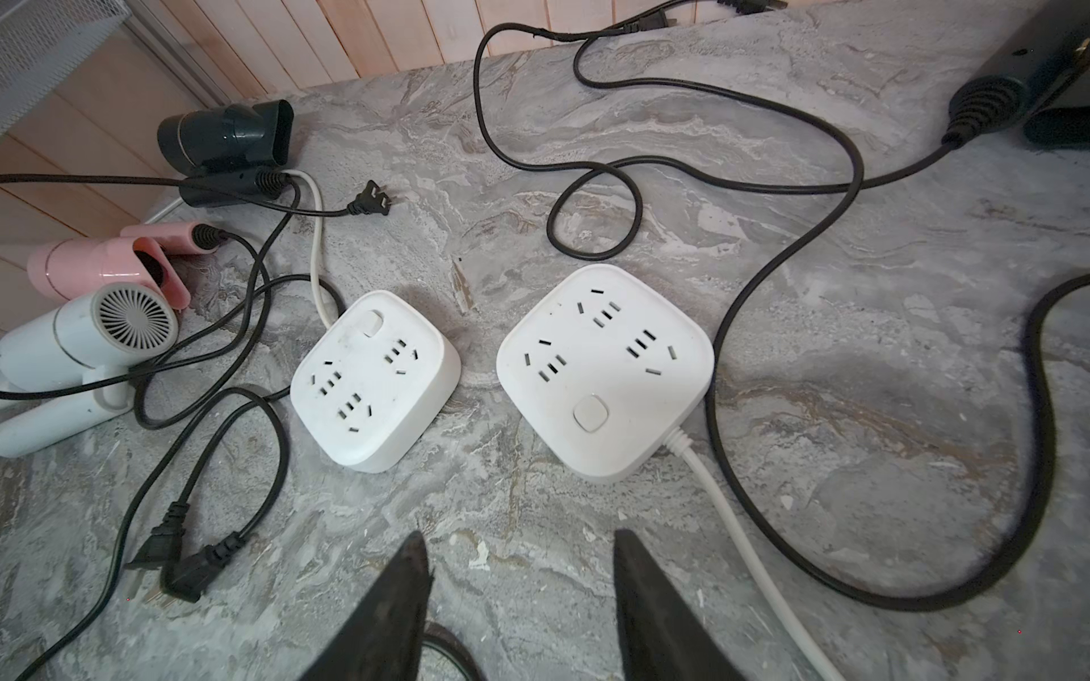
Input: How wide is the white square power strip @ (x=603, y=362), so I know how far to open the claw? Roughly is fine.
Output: roughly 99 mm
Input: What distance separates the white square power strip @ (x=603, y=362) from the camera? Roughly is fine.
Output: roughly 207 mm
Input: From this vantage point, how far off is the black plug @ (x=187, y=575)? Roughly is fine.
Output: roughly 234 mm
